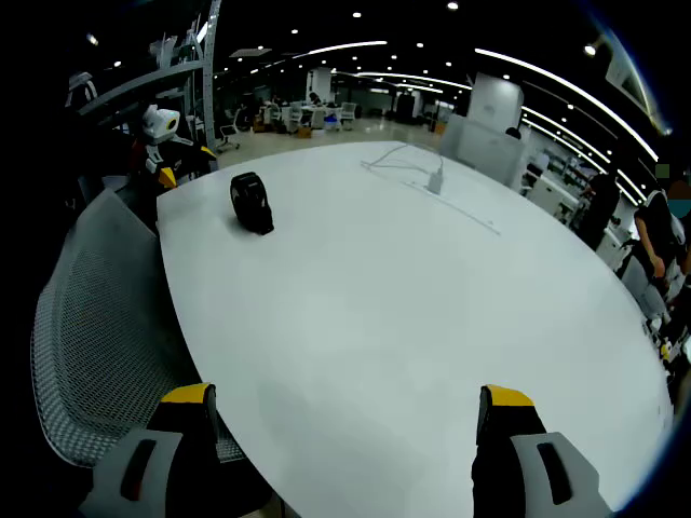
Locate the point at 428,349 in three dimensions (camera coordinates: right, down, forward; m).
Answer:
(0.084, 0.079, 0.222)

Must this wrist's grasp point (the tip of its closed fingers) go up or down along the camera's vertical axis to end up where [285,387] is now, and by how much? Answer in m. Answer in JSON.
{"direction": "down", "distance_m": 0.039}

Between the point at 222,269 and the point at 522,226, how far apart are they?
0.72 m

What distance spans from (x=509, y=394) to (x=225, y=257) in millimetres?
340

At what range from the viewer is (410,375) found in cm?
20.0

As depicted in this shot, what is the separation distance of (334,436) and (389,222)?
33.9 cm

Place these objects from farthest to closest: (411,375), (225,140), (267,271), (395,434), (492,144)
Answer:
(225,140)
(492,144)
(267,271)
(411,375)
(395,434)

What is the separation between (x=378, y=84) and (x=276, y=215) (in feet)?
18.93

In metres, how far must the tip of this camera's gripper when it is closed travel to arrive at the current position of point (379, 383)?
0.08

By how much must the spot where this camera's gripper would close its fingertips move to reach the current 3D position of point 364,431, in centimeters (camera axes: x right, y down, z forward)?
(0.9, 6.9, 3.3)

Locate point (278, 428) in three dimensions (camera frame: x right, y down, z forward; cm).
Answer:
(-5.8, 12.8, 15.1)

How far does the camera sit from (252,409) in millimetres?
159

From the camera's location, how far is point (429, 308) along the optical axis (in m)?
0.26

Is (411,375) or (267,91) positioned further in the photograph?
(267,91)

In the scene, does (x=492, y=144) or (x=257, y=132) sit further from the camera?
(x=257, y=132)

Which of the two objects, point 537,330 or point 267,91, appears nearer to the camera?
point 537,330

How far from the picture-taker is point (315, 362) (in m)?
0.20

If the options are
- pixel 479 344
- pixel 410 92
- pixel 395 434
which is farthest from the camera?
pixel 410 92

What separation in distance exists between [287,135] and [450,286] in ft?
13.91

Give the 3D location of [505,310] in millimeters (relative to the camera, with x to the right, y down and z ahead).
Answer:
(228, 52, 272)

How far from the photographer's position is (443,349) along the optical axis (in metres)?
0.22

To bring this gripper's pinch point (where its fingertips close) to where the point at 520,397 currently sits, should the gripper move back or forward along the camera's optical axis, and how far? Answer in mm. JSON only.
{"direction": "back", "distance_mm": 51}

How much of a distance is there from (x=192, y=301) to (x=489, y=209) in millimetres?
689

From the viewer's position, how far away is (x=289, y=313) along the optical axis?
0.24m

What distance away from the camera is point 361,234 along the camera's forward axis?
357 mm

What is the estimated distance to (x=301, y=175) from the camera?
521 mm

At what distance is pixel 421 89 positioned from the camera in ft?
13.16
